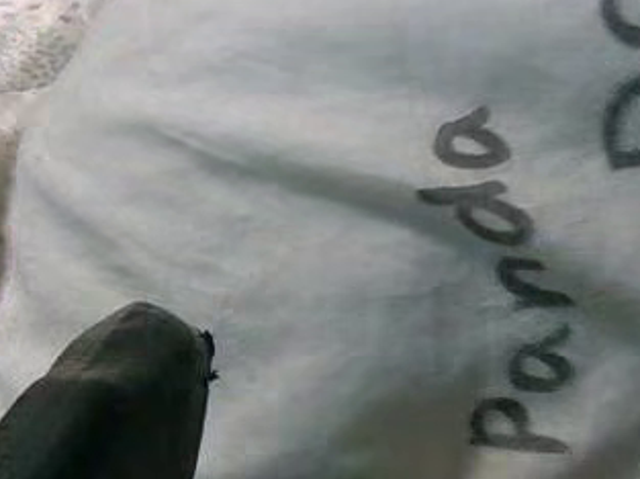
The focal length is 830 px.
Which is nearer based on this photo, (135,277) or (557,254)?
(557,254)

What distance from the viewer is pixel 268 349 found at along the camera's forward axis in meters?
0.187

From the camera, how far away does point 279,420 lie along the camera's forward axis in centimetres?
18.9

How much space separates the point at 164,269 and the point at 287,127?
0.144 ft

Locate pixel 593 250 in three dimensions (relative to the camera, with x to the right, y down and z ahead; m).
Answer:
(0.055, 0.002, 0.163)

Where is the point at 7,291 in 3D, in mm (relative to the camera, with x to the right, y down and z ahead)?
(-81, 14, 227)

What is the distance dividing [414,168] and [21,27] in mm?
357

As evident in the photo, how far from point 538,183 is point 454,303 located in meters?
0.031

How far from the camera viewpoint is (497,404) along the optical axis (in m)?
0.180

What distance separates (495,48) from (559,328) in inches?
2.29

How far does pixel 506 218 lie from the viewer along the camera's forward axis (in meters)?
0.168

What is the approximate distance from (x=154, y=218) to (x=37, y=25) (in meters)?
0.313

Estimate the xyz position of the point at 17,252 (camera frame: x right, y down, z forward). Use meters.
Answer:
(-0.078, 0.004, 0.226)

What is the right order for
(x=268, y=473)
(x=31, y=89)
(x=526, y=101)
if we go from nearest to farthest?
(x=526, y=101)
(x=268, y=473)
(x=31, y=89)

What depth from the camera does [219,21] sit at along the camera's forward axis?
20.2cm

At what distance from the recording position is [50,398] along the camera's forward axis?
0.242 feet

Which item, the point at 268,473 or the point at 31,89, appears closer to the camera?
the point at 268,473

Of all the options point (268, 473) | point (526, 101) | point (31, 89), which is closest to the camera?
point (526, 101)

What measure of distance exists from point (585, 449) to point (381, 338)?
5.1cm

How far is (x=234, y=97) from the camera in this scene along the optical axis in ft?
0.633

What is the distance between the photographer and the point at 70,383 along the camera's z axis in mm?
76

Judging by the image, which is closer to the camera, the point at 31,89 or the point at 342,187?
the point at 342,187

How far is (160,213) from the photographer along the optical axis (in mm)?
199
